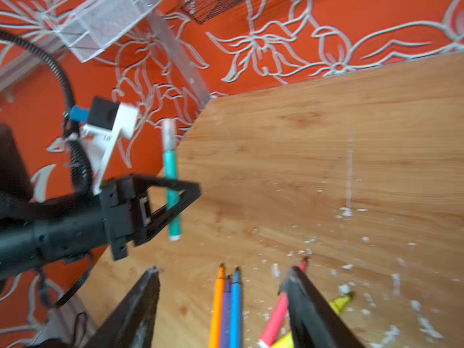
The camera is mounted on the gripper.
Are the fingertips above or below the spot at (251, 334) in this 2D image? above
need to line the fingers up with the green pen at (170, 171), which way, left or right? left
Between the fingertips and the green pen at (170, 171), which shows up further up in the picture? the green pen at (170, 171)
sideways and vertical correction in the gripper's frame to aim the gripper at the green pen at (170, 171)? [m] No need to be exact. left 0.06 metres, down 0.05 metres
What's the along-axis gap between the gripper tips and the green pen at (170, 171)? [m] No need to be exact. around 0.17 metres
